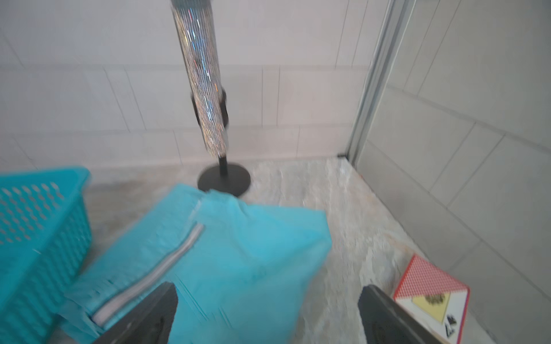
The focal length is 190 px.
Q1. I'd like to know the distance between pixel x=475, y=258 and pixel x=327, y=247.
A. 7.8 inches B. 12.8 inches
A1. A. 7.8 inches

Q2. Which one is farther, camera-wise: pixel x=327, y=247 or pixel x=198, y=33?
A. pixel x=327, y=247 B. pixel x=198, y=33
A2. A. pixel x=327, y=247

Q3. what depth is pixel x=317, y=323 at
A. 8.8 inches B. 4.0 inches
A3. A. 8.8 inches

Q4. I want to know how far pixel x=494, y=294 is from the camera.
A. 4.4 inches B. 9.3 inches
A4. B. 9.3 inches

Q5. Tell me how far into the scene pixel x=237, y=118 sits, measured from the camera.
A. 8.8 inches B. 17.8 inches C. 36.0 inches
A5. B. 17.8 inches

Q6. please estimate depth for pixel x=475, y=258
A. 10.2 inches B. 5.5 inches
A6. A. 10.2 inches

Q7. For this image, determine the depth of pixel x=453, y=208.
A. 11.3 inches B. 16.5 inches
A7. A. 11.3 inches

